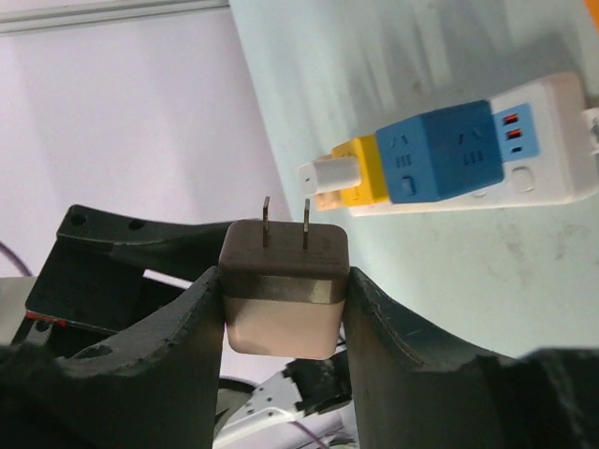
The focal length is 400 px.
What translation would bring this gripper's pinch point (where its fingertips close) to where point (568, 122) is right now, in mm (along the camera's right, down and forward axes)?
(165, -79, 94)

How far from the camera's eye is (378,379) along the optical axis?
0.09m

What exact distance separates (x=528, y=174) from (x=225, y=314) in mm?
226

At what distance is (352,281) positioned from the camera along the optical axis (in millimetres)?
125

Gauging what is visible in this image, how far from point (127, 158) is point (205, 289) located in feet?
2.61

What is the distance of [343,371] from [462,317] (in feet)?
0.73

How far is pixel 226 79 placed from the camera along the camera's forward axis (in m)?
0.90

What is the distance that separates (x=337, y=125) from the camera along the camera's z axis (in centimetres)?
56.2

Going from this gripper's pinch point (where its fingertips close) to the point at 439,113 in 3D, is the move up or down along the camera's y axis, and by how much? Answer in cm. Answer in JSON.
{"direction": "up", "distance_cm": 9.0}

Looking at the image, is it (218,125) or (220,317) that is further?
(218,125)

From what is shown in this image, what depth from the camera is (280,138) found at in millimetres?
795

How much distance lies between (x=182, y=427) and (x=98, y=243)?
152 millimetres

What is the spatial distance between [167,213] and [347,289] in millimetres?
770

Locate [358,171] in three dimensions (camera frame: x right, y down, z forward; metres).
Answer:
(0.050, -0.045, 0.346)

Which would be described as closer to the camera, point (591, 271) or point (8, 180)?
point (591, 271)

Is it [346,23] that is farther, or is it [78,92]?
[78,92]

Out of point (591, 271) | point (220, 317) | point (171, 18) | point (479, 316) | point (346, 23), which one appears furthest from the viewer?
point (171, 18)

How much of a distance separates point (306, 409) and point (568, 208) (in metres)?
0.41

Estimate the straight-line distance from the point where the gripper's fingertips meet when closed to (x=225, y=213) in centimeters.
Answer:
74.7

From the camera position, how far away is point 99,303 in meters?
0.21

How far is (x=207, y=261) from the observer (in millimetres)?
207

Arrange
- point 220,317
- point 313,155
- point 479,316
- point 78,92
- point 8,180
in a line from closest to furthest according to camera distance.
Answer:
point 220,317
point 479,316
point 313,155
point 8,180
point 78,92

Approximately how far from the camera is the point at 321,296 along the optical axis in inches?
4.96

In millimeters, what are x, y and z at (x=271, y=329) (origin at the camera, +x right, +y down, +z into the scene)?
(-10, 36, 138)

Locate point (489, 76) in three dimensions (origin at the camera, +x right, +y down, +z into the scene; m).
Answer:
(0.144, -0.113, 0.310)

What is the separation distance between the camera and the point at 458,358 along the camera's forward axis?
0.07m

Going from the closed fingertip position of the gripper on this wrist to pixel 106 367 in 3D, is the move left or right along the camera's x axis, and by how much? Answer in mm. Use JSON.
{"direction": "left", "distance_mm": 25}
